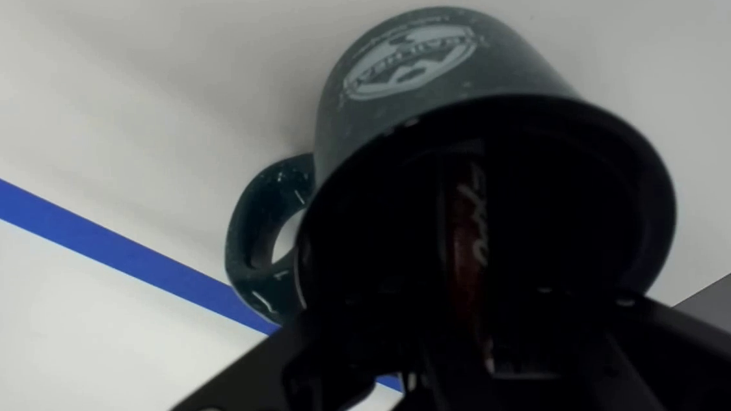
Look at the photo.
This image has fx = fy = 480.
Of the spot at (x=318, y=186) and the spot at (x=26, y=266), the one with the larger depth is the spot at (x=26, y=266).
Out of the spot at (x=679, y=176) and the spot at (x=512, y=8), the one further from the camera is the spot at (x=679, y=176).
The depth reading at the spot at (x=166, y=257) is 24 cm.
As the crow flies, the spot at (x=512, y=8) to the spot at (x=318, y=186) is 11 cm.
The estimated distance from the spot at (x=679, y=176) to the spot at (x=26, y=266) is 32 cm.
